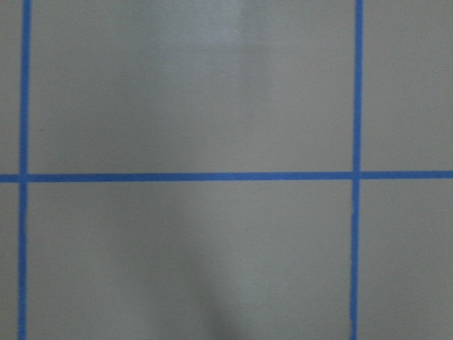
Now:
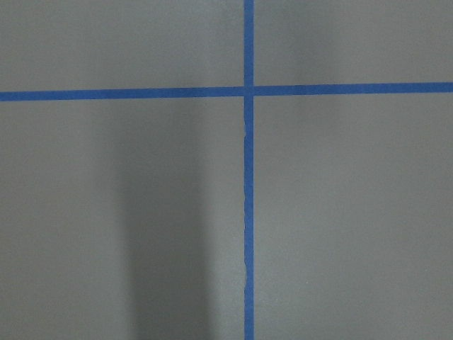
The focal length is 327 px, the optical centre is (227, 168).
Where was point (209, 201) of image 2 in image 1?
[322, 267]
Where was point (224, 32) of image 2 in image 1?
[336, 126]
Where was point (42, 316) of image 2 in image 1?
out of view
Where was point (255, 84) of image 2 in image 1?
[361, 170]
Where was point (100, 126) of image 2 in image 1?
[229, 203]
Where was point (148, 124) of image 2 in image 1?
[270, 202]
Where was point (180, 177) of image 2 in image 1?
[298, 247]
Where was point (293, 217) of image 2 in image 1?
[390, 278]
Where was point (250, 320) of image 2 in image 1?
out of view
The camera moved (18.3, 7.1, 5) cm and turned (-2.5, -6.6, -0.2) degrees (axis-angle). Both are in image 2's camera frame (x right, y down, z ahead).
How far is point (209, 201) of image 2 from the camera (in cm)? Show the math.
Match in image 1: (322, 267)
Lens distortion: small
Without the rotation = (322, 267) rotated by (2.5, 6.6, 0.2) degrees = (363, 256)
Parallax in x = 363 - 209 = 154 px
Pixels from centre = 363 - 227 = 136 px
Depth = (focal length * move right - pixels from centre * move ahead) / parallax = (327 * 18.3 - 136 * 5) / 154 = (5984.1 - 680) / 154 = 5304.1 / 154 = 34.4 cm
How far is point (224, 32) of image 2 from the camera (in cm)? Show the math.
Match in image 1: (336, 126)
Lens distortion: small
Without the rotation = (336, 126) rotated by (2.5, 6.6, 0.2) degrees = (381, 110)
Parallax in x = 381 - 224 = 157 px
Pixels from centre = 381 - 227 = 154 px
Depth = (focal length * move right - pixels from centre * move ahead) / parallax = (327 * 18.3 - 154 * 5) / 157 = (5984.1 - 770) / 157 = 5214.1 / 157 = 33.2 cm
